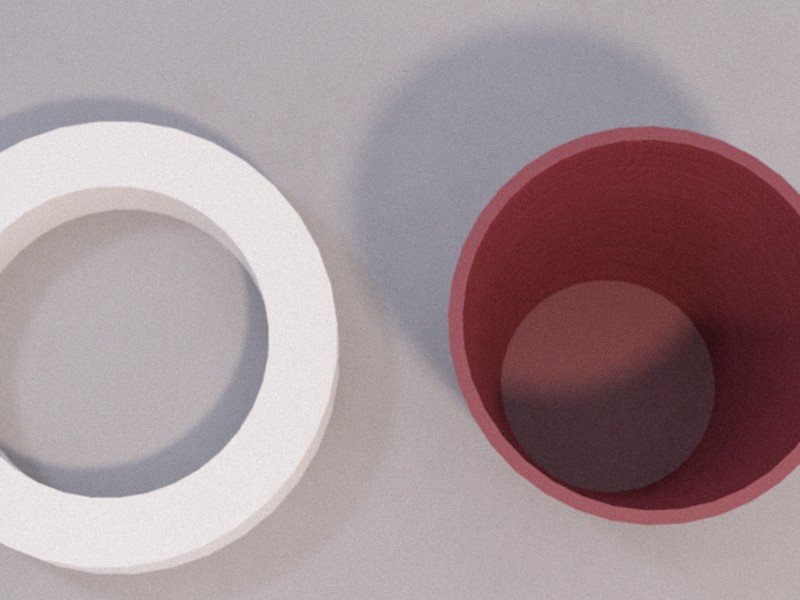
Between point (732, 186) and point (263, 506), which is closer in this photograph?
point (732, 186)

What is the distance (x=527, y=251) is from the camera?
48.1cm

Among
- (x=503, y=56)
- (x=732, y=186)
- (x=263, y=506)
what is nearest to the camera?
(x=732, y=186)

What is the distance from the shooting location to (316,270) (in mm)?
505

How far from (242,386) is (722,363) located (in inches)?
4.69

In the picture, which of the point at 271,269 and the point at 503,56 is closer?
the point at 271,269

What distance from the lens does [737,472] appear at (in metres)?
0.45

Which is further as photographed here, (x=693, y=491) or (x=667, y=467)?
(x=667, y=467)

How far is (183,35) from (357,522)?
0.13 m

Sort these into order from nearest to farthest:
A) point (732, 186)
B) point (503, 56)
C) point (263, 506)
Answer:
1. point (732, 186)
2. point (263, 506)
3. point (503, 56)

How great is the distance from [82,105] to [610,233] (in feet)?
0.47

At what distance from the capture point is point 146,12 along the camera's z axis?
1.780ft

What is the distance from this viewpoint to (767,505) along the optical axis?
519mm

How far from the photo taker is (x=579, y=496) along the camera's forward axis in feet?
1.41

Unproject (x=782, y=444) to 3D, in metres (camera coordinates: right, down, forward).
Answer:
(0.081, 0.031, 0.443)

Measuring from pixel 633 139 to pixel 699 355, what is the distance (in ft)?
0.31

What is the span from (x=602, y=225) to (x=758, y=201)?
49mm

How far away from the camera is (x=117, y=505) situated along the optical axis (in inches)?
19.44

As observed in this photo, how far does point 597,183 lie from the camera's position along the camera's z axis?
0.46 m

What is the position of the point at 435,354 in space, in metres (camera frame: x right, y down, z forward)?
(0.009, 0.014, 0.526)

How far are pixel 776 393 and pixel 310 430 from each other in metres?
0.11

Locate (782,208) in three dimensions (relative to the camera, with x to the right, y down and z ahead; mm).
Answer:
(81, -19, 445)

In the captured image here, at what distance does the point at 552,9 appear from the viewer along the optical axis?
1.782ft
